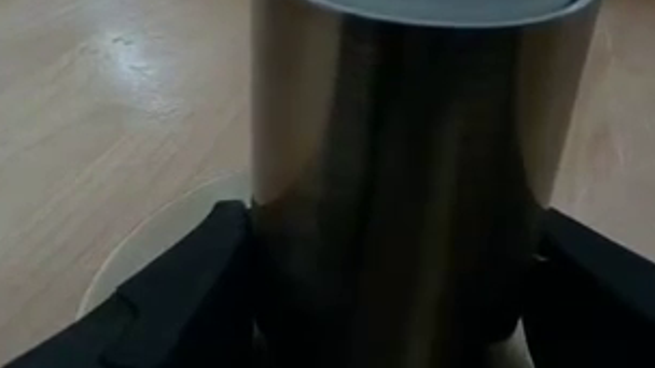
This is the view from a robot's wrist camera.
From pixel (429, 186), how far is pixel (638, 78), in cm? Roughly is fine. 22
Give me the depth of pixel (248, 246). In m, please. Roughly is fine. 0.09
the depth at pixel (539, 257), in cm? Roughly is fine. 9
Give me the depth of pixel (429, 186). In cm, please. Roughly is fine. 8
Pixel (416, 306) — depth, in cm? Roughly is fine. 9
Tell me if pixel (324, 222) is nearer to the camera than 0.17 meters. yes
